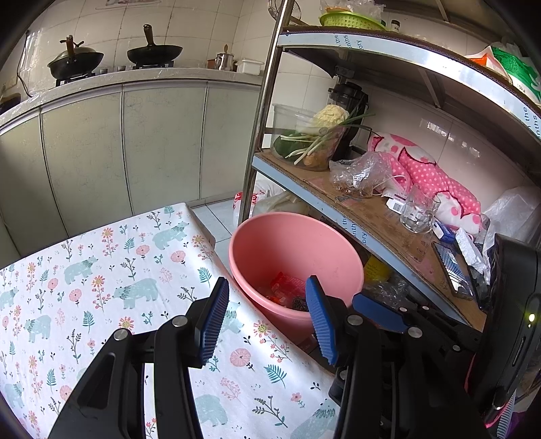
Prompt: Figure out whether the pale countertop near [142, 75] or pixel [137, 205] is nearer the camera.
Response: Comparing pixel [137, 205] with the pale countertop near [142, 75], the nearer to the camera is the pale countertop near [142, 75].

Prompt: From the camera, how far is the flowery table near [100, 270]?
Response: The flowery table near [100, 270] is at a depth of 224 millimetres.

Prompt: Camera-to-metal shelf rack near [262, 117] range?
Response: In this image, the depth of the metal shelf rack near [262, 117] is roughly 549 millimetres.

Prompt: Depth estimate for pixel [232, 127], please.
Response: The estimated depth of pixel [232, 127] from the camera is 984 millimetres.

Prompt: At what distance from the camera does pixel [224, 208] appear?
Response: From where the picture was taken, pixel [224, 208] is about 1225 millimetres away.

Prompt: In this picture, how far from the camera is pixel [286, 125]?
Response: The z-distance from the camera to pixel [286, 125] is 506 millimetres.

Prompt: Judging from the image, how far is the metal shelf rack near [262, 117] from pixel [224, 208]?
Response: The metal shelf rack near [262, 117] and pixel [224, 208] are 748 millimetres apart.

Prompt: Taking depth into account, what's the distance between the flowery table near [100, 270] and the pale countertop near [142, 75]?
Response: A straight line from the flowery table near [100, 270] to the pale countertop near [142, 75] would be 787 millimetres long.

